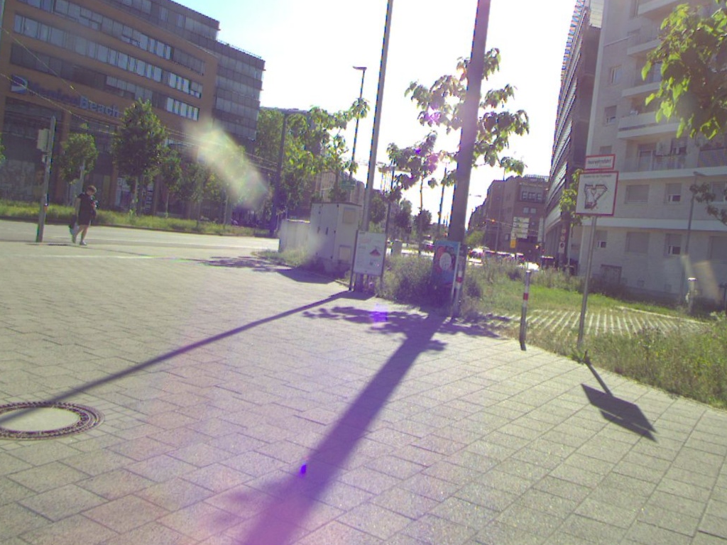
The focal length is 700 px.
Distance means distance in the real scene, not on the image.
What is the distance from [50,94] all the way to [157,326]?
77.9m

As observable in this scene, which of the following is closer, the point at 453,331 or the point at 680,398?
the point at 680,398

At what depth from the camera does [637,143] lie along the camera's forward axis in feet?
153

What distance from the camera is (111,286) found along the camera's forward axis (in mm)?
11245

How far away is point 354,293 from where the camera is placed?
48.3 ft

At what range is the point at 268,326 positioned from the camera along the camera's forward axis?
8.82 m

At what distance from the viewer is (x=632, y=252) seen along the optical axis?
4645cm

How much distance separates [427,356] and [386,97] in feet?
26.3

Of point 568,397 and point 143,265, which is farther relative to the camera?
point 143,265

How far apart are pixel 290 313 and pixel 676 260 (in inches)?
1492

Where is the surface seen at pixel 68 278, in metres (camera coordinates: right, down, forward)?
(-4.87, 0.09, 11.73)

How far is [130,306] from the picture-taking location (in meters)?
9.30

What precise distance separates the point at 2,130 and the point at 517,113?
7089 centimetres

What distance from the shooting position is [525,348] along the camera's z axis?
369 inches

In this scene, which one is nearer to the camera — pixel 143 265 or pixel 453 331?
pixel 453 331

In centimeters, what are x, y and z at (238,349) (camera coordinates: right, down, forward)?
(-127, 76, 727)

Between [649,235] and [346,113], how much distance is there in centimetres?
2692

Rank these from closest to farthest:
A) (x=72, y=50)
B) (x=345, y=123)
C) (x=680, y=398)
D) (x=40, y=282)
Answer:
(x=680, y=398) < (x=40, y=282) < (x=345, y=123) < (x=72, y=50)

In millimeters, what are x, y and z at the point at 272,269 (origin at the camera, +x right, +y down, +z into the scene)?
(-2436, -88, 18933)

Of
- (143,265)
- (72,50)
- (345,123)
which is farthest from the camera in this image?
(72,50)

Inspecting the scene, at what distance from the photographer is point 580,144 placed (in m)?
55.3

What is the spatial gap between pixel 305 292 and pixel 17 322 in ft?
21.9

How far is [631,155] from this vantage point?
46.9 m
